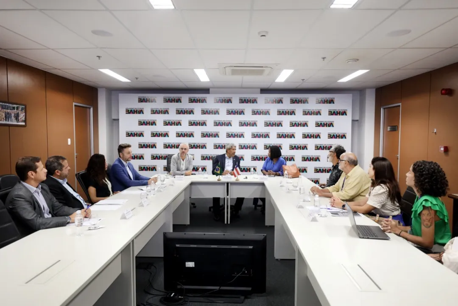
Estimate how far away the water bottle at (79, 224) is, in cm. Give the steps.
Edge pixels: (78, 210), (79, 235)
Actual span ≈ 19.8 cm
Apparent span = √((79 - 78)² + (235 - 210)²) = 25 px
Focal length ≈ 270 px
Depth = focal length · actual span / apparent span = 270 · 19.8 / 25 = 213.8 cm
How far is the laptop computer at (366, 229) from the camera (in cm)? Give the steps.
Edge pixels: (345, 206), (389, 239)
Actual span ≈ 41.3 cm
Apparent span = √((389 - 345)² + (239 - 206)²) = 55 px
Depth = focal length · actual span / apparent span = 270 · 41.3 / 55 = 202.7 cm
